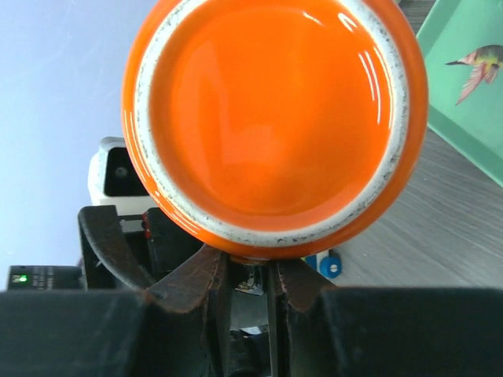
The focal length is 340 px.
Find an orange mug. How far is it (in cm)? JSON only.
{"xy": [276, 86], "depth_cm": 9.6}
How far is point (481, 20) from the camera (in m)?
0.274
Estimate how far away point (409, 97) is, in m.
0.087
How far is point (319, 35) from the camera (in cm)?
9.1
